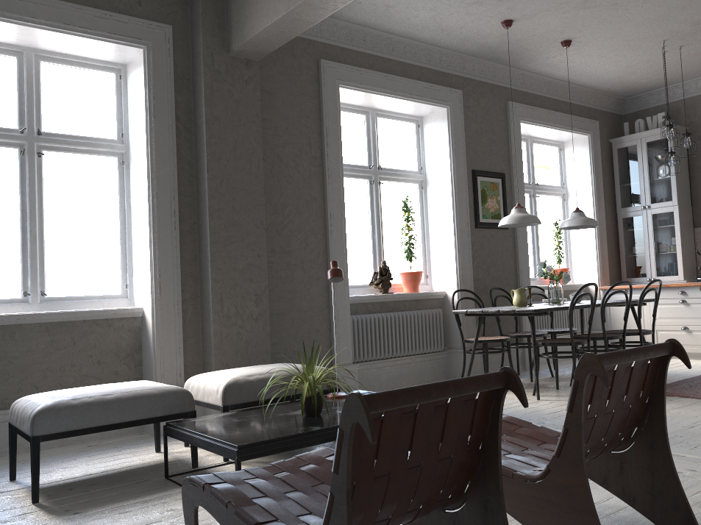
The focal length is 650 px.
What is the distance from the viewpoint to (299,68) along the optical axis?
5.56 meters

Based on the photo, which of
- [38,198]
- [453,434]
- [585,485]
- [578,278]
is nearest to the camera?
[453,434]

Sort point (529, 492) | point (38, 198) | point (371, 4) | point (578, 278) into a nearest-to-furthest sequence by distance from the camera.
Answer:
point (529, 492), point (38, 198), point (371, 4), point (578, 278)

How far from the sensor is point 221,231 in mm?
4817

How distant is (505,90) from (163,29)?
3.90 meters

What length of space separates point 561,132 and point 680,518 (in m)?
6.40

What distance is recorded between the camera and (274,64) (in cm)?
542

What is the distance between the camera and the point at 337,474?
55.7 inches

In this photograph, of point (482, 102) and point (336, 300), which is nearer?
point (336, 300)

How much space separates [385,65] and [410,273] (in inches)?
79.3

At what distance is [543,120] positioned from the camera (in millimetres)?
7518

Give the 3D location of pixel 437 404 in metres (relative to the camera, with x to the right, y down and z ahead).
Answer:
(0.21, 0.34, 1.58)

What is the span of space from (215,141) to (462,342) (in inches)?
116

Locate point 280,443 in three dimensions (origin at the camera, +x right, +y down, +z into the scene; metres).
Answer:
(-0.31, 0.81, 2.95)

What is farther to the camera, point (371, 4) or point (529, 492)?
point (371, 4)

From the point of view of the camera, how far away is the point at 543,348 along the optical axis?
7.58m

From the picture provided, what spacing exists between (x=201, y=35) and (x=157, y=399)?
8.95 ft

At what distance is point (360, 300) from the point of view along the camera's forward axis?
600 cm

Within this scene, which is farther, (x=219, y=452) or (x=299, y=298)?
(x=299, y=298)

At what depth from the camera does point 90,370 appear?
15.1 ft

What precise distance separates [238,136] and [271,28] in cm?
86

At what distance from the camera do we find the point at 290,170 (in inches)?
214

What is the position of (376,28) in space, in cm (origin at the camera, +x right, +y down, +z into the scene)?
(24, -211, 586)
